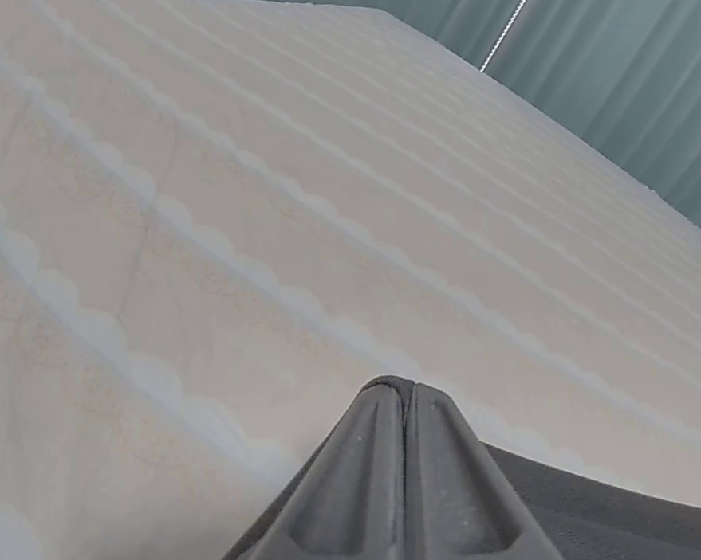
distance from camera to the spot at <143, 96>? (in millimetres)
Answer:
271 mm
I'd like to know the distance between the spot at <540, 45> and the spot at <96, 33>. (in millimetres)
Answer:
1249 mm
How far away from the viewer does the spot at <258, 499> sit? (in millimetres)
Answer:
147 mm
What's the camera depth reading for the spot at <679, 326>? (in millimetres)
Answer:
392 mm
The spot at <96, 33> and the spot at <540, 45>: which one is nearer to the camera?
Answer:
the spot at <96, 33>
